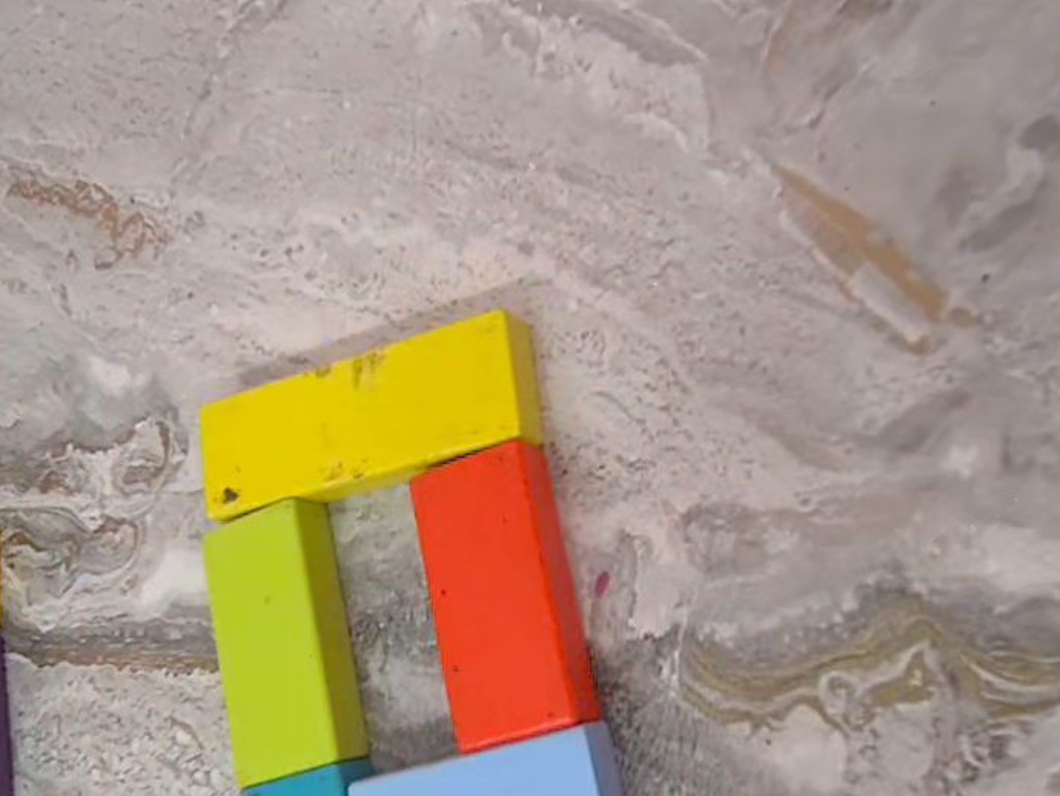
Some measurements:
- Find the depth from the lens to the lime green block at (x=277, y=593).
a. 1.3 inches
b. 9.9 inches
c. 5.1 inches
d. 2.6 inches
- b
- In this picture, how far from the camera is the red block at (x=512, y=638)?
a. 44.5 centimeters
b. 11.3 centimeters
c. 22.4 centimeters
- c
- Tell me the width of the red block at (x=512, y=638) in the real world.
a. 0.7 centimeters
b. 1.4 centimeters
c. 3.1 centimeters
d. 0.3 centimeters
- c
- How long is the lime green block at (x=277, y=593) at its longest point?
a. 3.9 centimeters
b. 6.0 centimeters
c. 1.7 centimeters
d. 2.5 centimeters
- b
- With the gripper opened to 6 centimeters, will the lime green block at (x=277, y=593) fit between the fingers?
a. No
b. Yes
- b
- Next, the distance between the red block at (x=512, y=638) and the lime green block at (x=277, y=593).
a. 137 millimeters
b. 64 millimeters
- b
